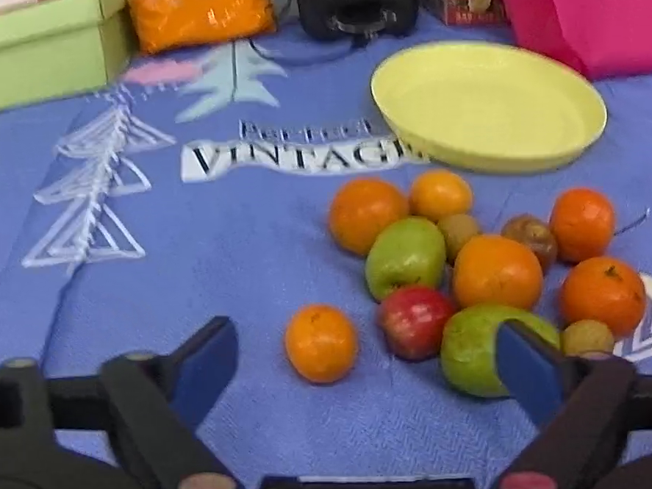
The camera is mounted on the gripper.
**Question:** If I tell a helper to swap the green fruit at x=473, y=354 with the lone small orange at x=319, y=343, in which direction would they carry the lone small orange at x=319, y=343 across the image, right or left?
**Answer:** right

**Question:** If a scanner read the photo column by column starting from the right, which would it reach first: the lone small orange at x=319, y=343 or the green fruit at x=473, y=354?
**Answer:** the green fruit

